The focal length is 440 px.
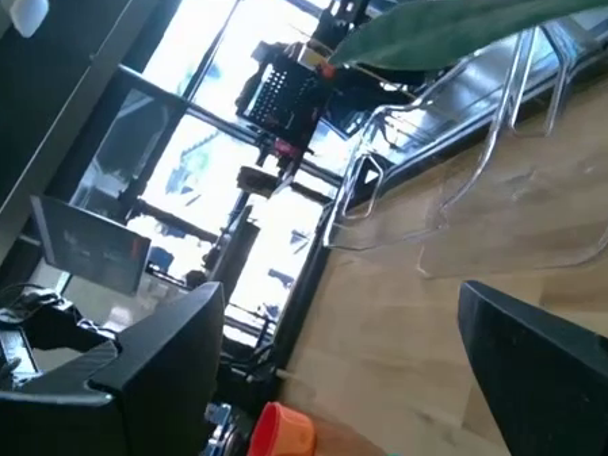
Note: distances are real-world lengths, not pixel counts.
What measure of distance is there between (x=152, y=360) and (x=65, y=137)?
13.300 feet

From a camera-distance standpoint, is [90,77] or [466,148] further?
[90,77]

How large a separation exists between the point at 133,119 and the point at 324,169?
5.724 feet

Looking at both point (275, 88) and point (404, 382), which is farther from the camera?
point (275, 88)

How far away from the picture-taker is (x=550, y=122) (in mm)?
368

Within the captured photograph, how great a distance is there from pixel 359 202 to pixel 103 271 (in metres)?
1.010

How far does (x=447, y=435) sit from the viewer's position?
325 mm

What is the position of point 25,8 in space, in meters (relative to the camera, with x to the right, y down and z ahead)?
(-1.967, -1.546, 3.050)

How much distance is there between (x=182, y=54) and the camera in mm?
3956

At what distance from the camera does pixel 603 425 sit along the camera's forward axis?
6.3cm

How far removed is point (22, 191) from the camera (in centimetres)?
345.9

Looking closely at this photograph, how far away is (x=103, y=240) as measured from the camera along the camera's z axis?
4.248 feet

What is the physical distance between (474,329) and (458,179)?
16.12 inches

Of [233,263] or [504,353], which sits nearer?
[504,353]

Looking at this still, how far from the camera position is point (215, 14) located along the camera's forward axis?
13.228 feet

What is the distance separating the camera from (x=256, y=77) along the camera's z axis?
2641 millimetres

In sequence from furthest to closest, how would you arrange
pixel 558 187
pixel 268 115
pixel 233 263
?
pixel 268 115
pixel 233 263
pixel 558 187

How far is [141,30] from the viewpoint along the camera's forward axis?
3.782 m

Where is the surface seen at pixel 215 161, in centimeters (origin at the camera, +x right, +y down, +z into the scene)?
(-79.6, -60.0, 397.3)

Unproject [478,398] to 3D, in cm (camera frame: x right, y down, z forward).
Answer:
(12.4, 12.1, 31.2)

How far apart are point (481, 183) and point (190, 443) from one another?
407 mm

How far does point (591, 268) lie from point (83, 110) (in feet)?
13.143

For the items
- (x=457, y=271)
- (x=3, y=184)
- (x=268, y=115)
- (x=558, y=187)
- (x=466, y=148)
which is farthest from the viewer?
(x=3, y=184)
